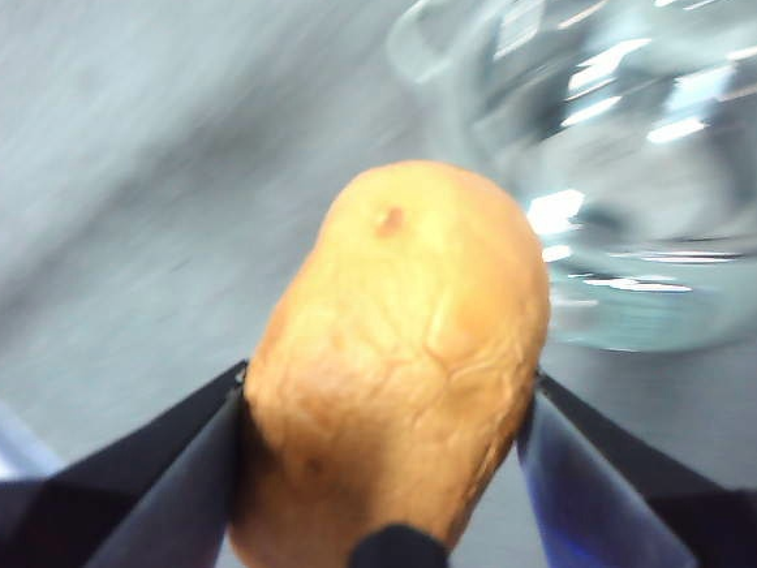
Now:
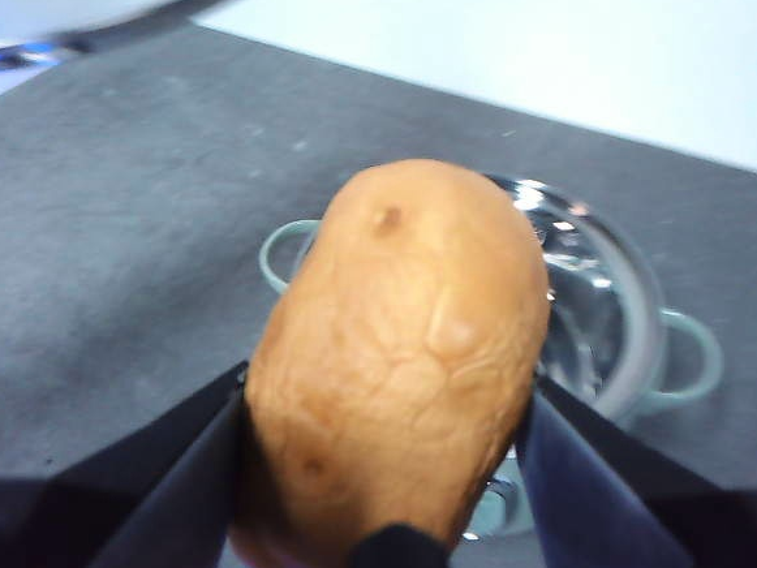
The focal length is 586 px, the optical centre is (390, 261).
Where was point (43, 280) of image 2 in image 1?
[156, 83]
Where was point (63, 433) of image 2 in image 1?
[196, 237]
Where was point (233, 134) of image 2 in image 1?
out of view
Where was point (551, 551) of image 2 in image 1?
on the gripper
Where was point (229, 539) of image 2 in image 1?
on the gripper
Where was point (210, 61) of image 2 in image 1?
out of view
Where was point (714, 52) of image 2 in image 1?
out of view
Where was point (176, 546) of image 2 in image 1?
on the gripper
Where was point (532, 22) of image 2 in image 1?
out of view
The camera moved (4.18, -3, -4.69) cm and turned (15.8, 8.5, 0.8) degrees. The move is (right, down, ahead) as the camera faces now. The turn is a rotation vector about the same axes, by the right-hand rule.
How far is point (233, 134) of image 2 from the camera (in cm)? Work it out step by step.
In image 1: out of view, so can't triangulate
Depth ≈ 73.7 cm
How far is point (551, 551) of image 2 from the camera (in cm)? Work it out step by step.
In image 1: it moves with the camera, so can't triangulate
Depth ≈ 10.4 cm
